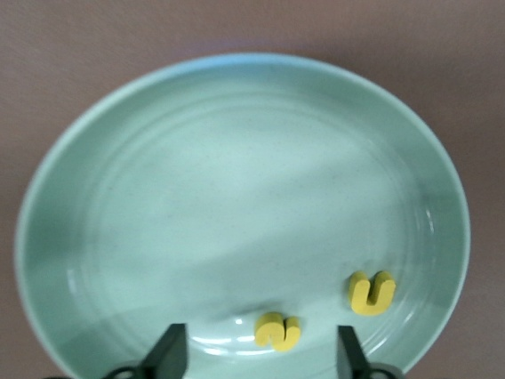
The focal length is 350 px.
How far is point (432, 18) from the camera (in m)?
0.14
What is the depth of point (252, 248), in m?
0.17
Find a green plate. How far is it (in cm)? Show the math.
Pixel: (222, 178)
Edges: (15, 240), (469, 240)
Span in the image = 469 − 15 = 454 px
Actual span ≈ 18.9 cm
Distance from the camera = focal length × actual span ÷ span in the image = 350 × 18.9 ÷ 454 = 14.6 cm
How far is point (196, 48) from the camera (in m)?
0.14
